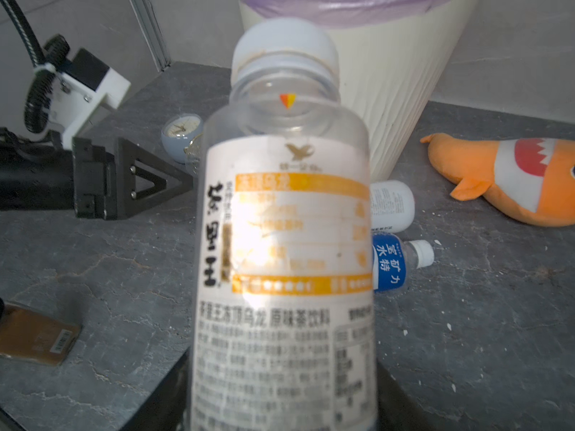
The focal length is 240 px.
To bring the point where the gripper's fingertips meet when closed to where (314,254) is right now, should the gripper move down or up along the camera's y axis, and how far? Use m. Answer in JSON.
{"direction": "up", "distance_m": 0.042}

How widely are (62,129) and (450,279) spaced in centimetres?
45.2

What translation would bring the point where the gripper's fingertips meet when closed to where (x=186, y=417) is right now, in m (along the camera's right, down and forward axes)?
(-0.021, -0.003, -0.035)

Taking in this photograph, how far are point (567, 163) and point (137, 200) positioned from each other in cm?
45.7

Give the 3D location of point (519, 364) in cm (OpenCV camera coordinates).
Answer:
(24.0, 14.4, 25.9)

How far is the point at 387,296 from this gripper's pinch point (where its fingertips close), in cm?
24.6

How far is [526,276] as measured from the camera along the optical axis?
1.016 ft

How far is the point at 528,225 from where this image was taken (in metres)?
0.351

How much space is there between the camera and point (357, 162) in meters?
0.070

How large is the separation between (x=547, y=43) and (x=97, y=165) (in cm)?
69.3

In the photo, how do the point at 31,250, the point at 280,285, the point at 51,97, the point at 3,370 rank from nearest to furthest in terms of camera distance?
the point at 280,285 < the point at 51,97 < the point at 3,370 < the point at 31,250

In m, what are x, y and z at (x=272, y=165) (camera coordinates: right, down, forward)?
(-0.004, -0.012, 0.062)

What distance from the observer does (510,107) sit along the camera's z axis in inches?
20.12

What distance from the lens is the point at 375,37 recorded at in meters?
0.197

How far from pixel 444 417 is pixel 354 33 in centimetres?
33.4

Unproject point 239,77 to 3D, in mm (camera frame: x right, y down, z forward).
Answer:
(-16, -42, 78)

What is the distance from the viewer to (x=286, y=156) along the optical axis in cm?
6.2

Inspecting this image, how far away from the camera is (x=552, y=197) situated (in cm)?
28.4

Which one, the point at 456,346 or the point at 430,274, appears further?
the point at 430,274

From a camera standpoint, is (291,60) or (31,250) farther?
(31,250)

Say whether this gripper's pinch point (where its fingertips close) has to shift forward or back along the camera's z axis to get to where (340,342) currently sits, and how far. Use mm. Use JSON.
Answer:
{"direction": "back", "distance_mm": 38}

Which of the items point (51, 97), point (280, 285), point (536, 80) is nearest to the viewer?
point (280, 285)

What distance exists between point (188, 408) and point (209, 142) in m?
0.067

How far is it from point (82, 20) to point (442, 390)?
897mm

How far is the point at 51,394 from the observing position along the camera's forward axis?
0.254 m

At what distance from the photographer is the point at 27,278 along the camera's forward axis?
332 millimetres
